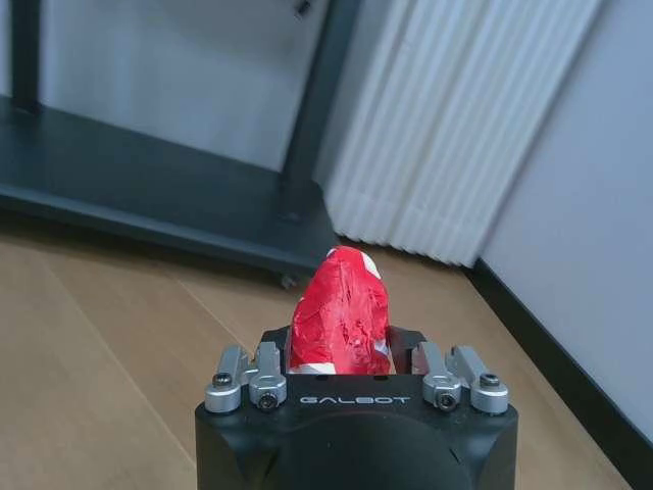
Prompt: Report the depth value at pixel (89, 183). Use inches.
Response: 23.1

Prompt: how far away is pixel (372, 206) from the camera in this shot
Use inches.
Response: 33.2

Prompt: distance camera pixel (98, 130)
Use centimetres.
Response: 79.8

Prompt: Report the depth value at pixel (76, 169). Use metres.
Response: 0.609

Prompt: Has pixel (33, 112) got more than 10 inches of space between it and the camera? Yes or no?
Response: Yes.

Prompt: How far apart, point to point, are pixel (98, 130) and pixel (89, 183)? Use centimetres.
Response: 27.5

